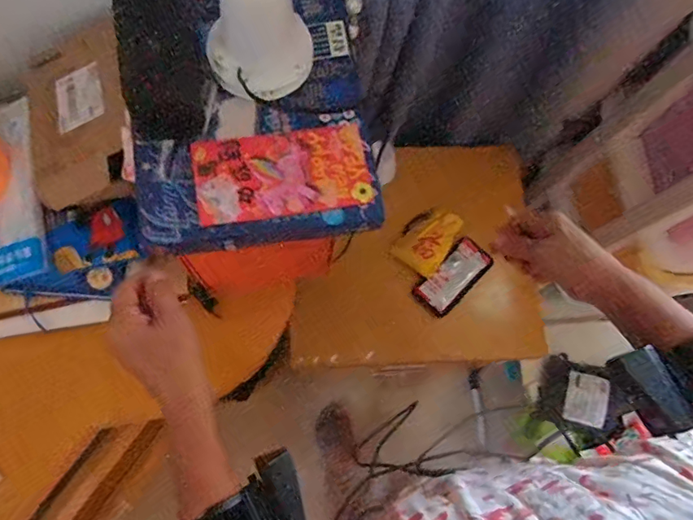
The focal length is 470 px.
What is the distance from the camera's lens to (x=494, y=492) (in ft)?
1.018

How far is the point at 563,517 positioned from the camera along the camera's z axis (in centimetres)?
25.6

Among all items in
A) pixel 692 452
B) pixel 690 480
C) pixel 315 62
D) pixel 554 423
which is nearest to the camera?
pixel 690 480

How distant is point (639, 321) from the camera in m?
0.434

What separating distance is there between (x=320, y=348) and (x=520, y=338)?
42.4 centimetres

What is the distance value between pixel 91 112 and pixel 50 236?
0.473ft

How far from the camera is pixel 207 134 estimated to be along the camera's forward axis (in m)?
0.470

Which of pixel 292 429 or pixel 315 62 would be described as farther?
pixel 292 429

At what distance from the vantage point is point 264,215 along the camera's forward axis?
1.456 feet

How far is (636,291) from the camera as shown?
425 millimetres

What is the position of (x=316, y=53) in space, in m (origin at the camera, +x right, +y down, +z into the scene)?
(-0.032, -0.208, 0.512)

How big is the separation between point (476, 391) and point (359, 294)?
1.100ft

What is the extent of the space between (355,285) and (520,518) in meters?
0.781

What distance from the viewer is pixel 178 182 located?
1.455 feet

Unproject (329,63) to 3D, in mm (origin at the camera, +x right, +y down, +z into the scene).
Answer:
(-19, -199, 514)

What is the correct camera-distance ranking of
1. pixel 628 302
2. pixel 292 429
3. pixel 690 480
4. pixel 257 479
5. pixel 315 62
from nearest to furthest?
pixel 690 480 < pixel 257 479 < pixel 628 302 < pixel 315 62 < pixel 292 429

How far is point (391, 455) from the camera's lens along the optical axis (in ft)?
3.270

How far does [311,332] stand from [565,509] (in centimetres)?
77.8

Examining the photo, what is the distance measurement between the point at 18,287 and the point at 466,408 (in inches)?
33.99

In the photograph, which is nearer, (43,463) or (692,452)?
(692,452)

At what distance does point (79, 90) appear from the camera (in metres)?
0.536

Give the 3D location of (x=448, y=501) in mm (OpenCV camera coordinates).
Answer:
(67, 160, 302)
